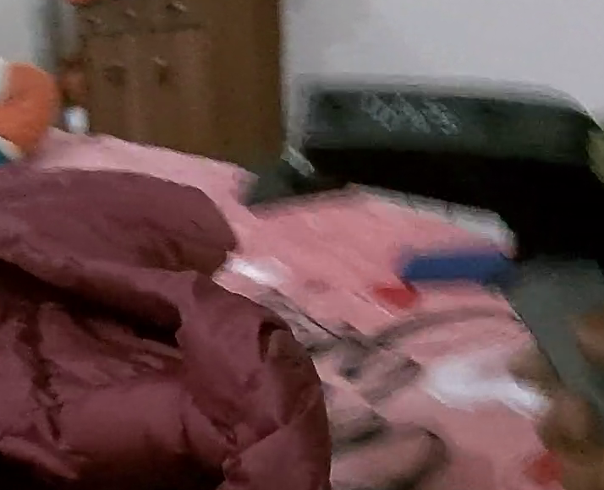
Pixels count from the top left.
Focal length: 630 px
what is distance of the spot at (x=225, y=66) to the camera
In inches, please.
It's 70.0 inches away.
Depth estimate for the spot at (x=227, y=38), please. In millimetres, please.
Its depth is about 1754 millimetres.
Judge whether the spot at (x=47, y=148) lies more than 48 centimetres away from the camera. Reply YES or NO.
YES
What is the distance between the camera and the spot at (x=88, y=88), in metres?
I'd say 2.235 metres.
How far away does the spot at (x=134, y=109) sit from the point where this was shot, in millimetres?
That's 2043 millimetres.
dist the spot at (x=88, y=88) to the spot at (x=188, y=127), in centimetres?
Roughly 64.4 centimetres.
